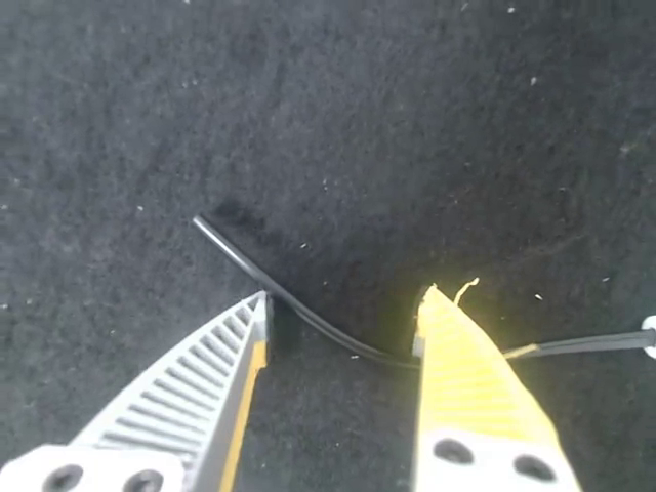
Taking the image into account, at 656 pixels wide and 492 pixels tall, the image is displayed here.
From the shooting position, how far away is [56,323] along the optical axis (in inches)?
4.86

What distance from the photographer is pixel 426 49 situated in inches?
4.50

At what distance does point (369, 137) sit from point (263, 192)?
30mm

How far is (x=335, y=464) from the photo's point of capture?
0.138 m

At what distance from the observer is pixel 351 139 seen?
118 millimetres

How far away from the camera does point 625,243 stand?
12.8 centimetres

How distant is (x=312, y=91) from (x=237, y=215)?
1.43 inches

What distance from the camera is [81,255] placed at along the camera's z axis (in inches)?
4.72

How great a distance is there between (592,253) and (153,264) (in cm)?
11.8

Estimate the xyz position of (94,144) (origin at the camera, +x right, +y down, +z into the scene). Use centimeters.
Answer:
(-5.4, -2.3, 11.4)

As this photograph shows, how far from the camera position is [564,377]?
0.135m

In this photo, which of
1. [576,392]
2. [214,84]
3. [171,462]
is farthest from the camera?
[576,392]

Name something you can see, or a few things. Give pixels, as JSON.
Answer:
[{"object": "black cable", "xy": [309, 317]}]

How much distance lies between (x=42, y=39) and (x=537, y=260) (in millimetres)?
136

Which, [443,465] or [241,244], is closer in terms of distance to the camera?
[443,465]

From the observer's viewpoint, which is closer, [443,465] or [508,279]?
[443,465]

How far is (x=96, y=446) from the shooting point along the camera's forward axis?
7.7cm

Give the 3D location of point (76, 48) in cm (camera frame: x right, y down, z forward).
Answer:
(-5.6, -4.5, 11.0)
